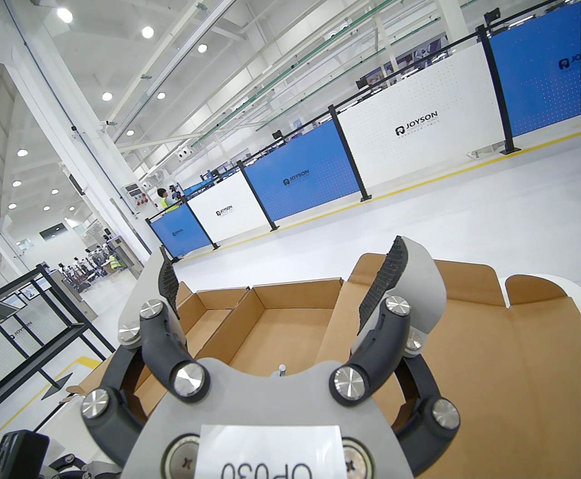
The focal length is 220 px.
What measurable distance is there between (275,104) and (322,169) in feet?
9.769

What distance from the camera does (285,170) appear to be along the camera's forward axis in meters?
2.630

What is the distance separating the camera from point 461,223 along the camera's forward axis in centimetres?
146.3

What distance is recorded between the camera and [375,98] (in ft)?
7.057

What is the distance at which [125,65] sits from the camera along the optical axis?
3211mm

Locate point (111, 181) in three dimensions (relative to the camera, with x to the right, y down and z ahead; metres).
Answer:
(-2.234, -0.518, 2.597)

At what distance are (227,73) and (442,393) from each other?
5.264 metres

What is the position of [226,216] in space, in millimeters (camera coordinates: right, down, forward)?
(-944, -113, 3169)

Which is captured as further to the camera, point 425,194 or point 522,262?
point 425,194

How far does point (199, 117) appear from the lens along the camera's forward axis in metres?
4.815

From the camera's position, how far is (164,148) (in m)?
4.745

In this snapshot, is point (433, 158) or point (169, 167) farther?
point (169, 167)

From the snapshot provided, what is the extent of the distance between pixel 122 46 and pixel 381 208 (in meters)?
4.161

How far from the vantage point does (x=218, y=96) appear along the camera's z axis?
464.9 centimetres

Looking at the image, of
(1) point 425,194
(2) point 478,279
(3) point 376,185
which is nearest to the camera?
(2) point 478,279

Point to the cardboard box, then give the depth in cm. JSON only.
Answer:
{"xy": [477, 363], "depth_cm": 21.8}

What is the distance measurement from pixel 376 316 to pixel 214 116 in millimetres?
5456

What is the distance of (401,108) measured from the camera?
7.023 feet
